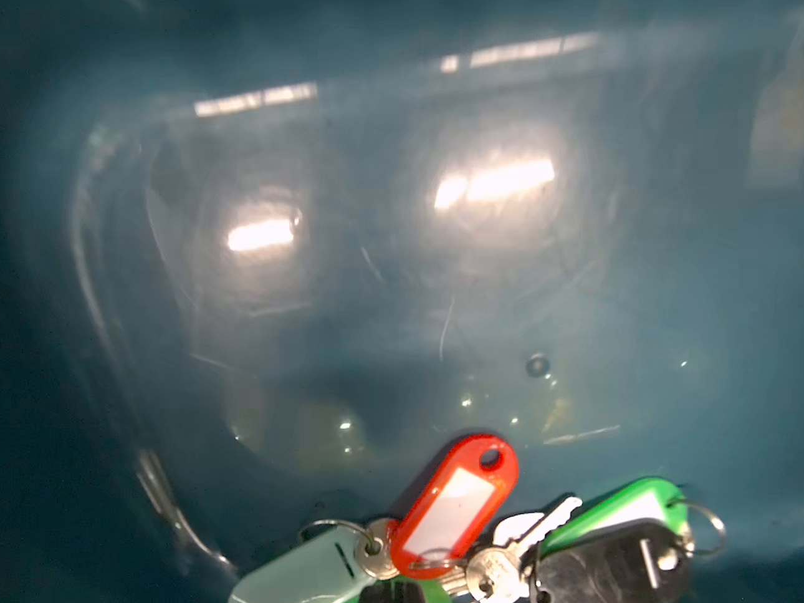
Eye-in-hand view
1. If a visual-servo error is the black-tag key located at (621, 574)'s pixel position minus the red-tagged key located at (475, 477)'s, does the x part of that error point left or right?
(1) left (2) right
2
2. Starting at the black-tag key located at (621, 574) in the picture, which horizontal direction leads toward the red-tagged key located at (475, 477), left or right?
(1) left (2) right
1
